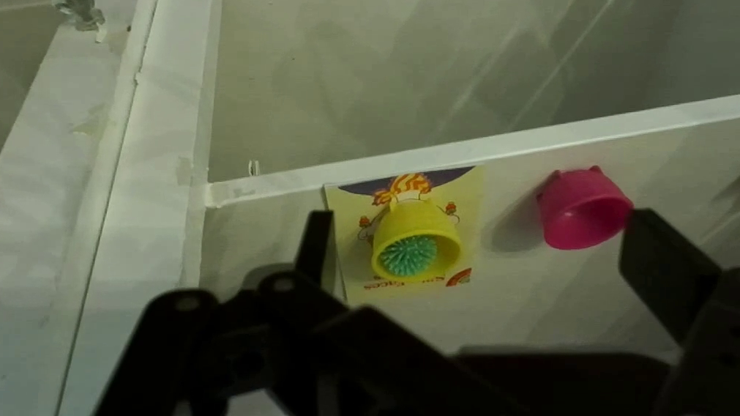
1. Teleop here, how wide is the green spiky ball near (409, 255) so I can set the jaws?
Probably around 3.7 centimeters.
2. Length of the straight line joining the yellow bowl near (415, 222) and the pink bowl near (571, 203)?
About 9.8 centimeters apart.
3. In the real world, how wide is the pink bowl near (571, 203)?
About 5.6 centimeters across.
